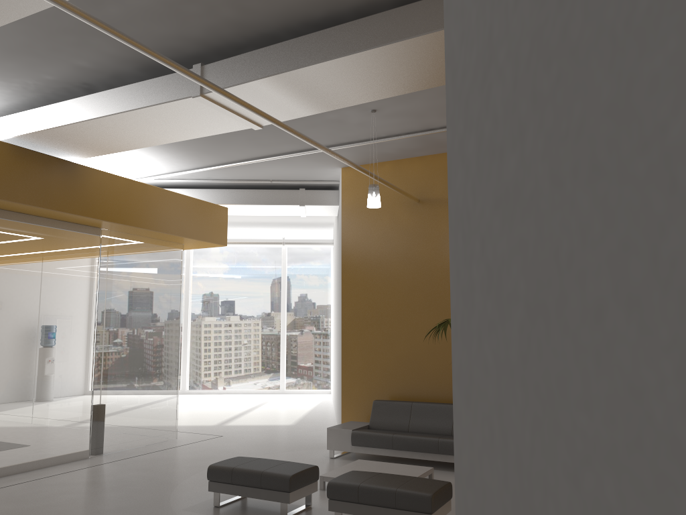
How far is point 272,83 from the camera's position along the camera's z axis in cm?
550

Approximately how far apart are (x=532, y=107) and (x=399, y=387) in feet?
27.5

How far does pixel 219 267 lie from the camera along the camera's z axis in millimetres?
17758

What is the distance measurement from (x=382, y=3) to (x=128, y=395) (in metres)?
6.89

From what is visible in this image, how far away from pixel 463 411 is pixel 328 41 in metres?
4.26

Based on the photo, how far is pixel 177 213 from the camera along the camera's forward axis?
9.54m

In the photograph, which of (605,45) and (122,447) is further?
(122,447)

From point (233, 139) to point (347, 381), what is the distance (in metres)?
4.14

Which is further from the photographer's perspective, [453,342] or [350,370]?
[350,370]

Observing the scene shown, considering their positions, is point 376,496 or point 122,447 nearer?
point 376,496

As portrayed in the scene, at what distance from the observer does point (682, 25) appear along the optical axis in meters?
0.59

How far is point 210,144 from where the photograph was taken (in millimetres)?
8755

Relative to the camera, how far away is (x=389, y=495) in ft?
16.7

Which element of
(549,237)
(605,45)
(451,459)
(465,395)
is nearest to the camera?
(605,45)

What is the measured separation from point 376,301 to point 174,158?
155 inches

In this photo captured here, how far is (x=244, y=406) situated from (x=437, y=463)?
293 inches

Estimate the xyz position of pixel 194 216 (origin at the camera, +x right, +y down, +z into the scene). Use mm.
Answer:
(-2469, -685, 9884)

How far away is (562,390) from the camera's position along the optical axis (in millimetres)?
880

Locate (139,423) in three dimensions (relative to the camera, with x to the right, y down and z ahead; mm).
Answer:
(-3155, 2573, 9219)

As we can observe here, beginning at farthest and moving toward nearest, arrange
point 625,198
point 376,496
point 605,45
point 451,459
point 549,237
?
point 451,459 > point 376,496 > point 549,237 > point 605,45 > point 625,198

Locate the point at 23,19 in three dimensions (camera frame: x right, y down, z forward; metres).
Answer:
(-2.84, -2.11, 5.27)

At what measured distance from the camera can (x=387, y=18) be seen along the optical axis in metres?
4.84

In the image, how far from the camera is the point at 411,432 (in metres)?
8.35
